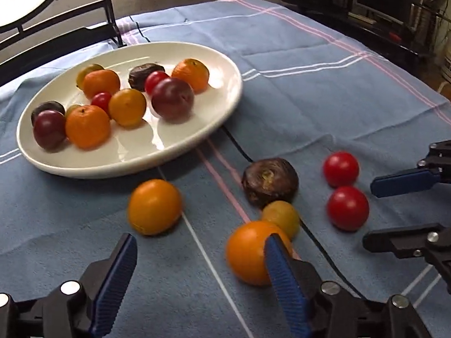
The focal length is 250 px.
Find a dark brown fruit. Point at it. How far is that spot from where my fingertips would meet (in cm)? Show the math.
Where the fingertips would meet: pixel (199, 241), depth ≈ 13.1 cm
Dark brown fruit: pixel (269, 180), depth ≈ 17.2 cm
Forward = object depth - fingertip depth = 17.2 - 13.1 = 4.1 cm
Right of the fingertips ≈ 4.9 cm
Down from the fingertips ≈ -3.1 cm
Straight-line distance = √(forward² + right² + down²) = √(4.1² + 4.9² + (-3.1)²) = 7.1 cm
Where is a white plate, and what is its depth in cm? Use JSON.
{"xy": [137, 161], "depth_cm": 17.3}
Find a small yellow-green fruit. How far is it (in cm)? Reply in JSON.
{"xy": [281, 218], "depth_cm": 14.9}
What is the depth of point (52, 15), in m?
0.792
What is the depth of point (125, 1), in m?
0.898
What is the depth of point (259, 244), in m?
0.128
